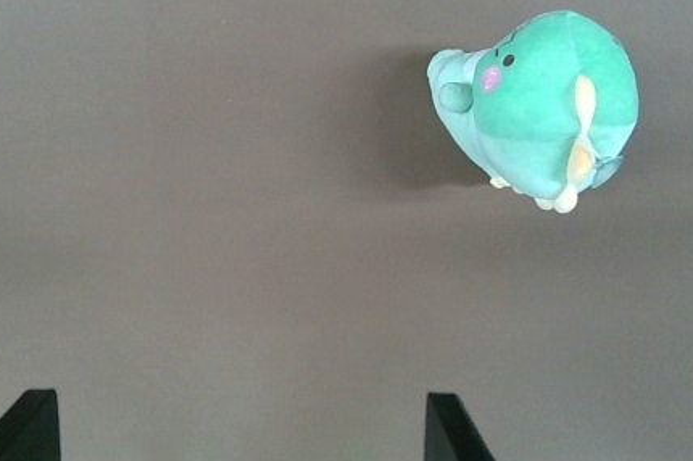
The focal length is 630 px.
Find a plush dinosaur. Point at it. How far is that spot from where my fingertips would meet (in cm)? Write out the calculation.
Where the fingertips would meet: at (248, 408), depth ≈ 16.4 cm
Plush dinosaur: at (540, 107), depth ≈ 39.2 cm
Forward = object depth - fingertip depth = 39.2 - 16.4 = 22.8 cm
Right of the fingertips ≈ 16.9 cm
Down from the fingertips ≈ -10.7 cm
Straight-line distance = √(forward² + right² + down²) = √(22.8² + 16.9² + (-10.7)²) = 30.3 cm
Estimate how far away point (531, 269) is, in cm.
61.6
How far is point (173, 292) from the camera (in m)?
0.626
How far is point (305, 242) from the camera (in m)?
0.609
